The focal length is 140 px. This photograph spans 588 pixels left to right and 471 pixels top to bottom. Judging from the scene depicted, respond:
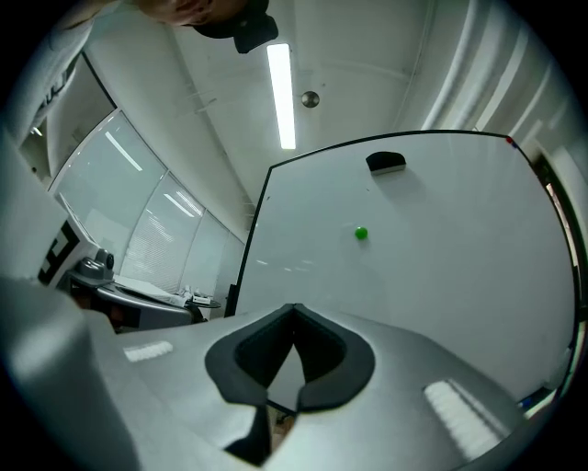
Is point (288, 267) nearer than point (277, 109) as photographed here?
Yes

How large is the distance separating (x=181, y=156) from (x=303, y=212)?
2.552 metres

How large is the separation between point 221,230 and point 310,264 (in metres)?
3.251

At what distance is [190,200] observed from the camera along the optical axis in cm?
212.4

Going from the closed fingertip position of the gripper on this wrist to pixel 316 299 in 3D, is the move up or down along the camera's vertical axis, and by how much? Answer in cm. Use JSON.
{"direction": "down", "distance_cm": 10.5}

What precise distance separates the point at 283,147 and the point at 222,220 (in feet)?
7.239

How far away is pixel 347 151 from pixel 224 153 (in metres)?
3.051

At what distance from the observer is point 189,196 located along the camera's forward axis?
209.3cm

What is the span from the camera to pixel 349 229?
0.353 m

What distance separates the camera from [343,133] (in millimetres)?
1767

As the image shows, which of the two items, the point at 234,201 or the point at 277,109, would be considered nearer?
the point at 277,109

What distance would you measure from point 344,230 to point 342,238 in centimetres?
2.5

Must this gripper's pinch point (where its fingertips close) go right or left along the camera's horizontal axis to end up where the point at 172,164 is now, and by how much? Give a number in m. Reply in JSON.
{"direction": "left", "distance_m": 1.874}

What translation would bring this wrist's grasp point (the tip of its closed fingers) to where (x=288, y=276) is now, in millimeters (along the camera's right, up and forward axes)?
(-11, -65, 275)

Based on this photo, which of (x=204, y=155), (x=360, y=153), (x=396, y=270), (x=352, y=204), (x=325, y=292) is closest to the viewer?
(x=396, y=270)

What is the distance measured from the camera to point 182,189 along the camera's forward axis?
1.909 m

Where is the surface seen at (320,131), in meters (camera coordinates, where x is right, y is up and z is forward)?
(0.387, 1.558, 1.793)

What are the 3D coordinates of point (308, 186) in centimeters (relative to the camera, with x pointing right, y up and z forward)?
(5.0, 17.6, 49.0)

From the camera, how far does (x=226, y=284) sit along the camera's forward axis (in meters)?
3.258

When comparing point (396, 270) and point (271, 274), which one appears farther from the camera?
point (271, 274)

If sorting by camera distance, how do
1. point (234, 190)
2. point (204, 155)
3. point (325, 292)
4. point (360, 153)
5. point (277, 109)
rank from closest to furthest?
point (325, 292)
point (360, 153)
point (277, 109)
point (204, 155)
point (234, 190)

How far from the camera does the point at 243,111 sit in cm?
168.2

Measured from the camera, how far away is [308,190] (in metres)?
0.482

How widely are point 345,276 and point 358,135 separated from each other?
2.302m

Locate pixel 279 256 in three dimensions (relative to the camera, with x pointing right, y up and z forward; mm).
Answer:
(-45, -67, 423)

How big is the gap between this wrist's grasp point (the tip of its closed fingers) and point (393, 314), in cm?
27.1

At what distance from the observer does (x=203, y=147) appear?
2.090m
